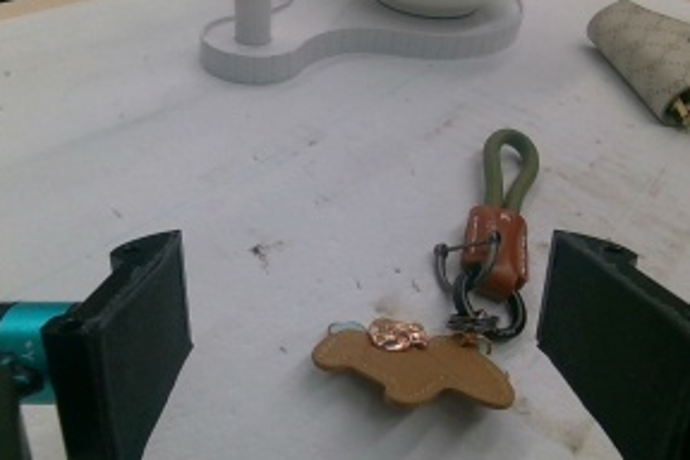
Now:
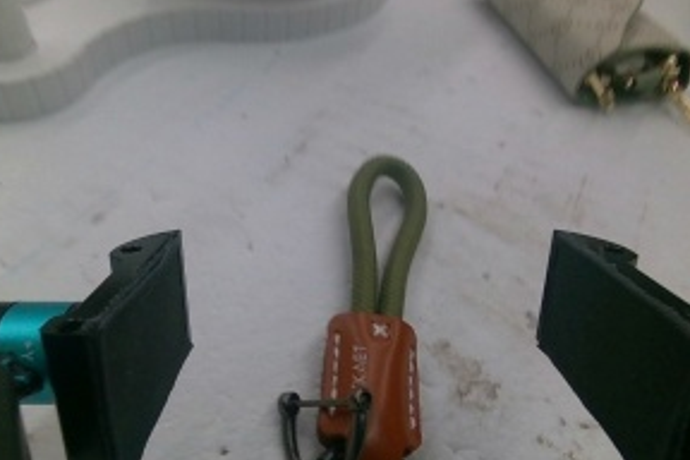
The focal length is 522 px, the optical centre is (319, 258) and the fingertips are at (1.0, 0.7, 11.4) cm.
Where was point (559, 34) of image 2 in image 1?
[653, 70]
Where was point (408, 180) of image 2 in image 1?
[526, 148]
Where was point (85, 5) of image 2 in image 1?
[302, 19]
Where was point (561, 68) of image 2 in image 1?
[653, 93]
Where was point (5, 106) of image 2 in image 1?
[252, 72]
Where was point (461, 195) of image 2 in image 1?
[564, 166]
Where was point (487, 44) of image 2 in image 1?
[593, 77]
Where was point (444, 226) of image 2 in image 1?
[550, 181]
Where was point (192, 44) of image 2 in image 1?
[370, 53]
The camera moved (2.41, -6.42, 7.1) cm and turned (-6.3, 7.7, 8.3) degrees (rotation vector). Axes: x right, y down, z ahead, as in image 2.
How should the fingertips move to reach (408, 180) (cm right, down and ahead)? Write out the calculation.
Match in image 1: (526, 148)
Lens distortion: small
Without the rotation = (526, 148) rotated by (6.3, -7.7, -8.3) degrees = (432, 69)
Disparity in y = 69 - 180 = -111 px
Pixels from centre = 69 - 258 = -189 px
Depth = (focal length · move down - pixels from centre · move ahead) / disparity = (522 · (-6.42) - (-189) · 7.1) / (-111) = (-3351.24 - (-1341.9)) / (-111) = -2009.34 / (-111) = 18.1 cm
Right of the camera = (x - centre x) · depth / focal length = (408 - 319) · 18.1 / 522 = 3.1 cm
Down from the camera = (y - centre y) · depth / focal length = (180 - 258) · 18.1 / 522 = -2.7 cm
Offset = (right, down, depth) - fingertips = (3.1, -2.7, 18.1) - (1.0, 0.7, 11.4) = (2.1, -3.4, 6.7) cm
Between the fingers? no
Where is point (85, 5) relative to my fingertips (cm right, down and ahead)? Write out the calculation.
Match in image 1: (302, 19)
Lens distortion: small
Without the rotation = (302, 19) rotated by (6.3, -7.7, -8.3) degrees = (186, -49)
Disparity in x = 186 - 85 = 101 px
Pixels from centre = 186 - 319 = -133 px
Depth = (focal length · move right - pixels from centre · move ahead) / disparity = (522 · 2.41 - (-133) · 7.1) / 101 = (1258.02 - (-944.3)) / 101 = 2202.32 / 101 = 21.8 cm
Right of the camera ≈ -9.9 cm
Down from the camera ≈ -10.7 cm
Offset = (right, down, depth) - fingertips = (-9.9, -10.7, 21.8) - (1.0, 0.7, 11.4) = (-10.9, -11.4, 10.4) cm
Between the fingers? no
